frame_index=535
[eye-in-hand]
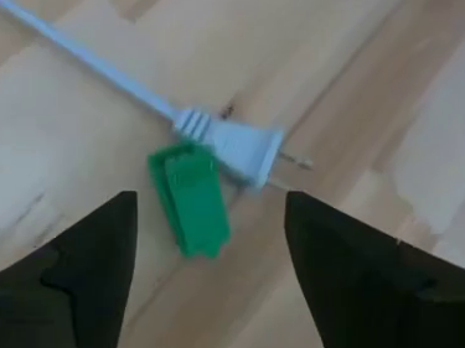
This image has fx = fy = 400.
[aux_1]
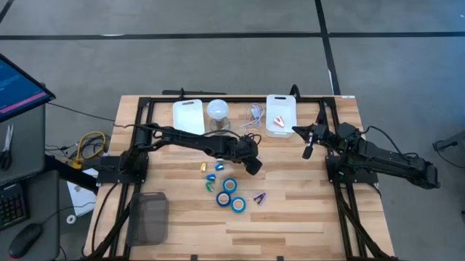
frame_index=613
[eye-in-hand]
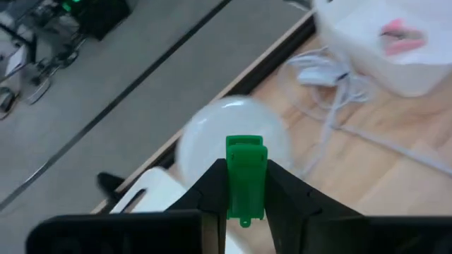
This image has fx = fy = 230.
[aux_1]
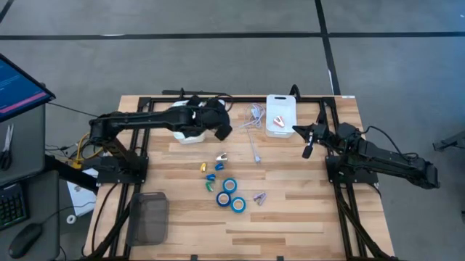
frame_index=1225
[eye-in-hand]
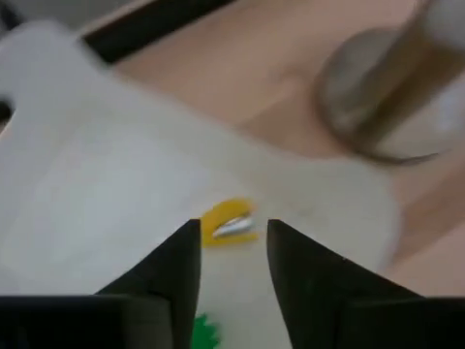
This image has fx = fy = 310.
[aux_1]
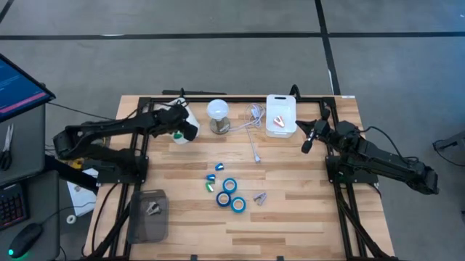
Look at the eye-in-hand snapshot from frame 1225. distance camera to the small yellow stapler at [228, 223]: 197 millimetres
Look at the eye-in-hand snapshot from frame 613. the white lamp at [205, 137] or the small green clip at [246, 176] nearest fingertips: the small green clip
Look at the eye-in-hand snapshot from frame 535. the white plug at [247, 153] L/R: right
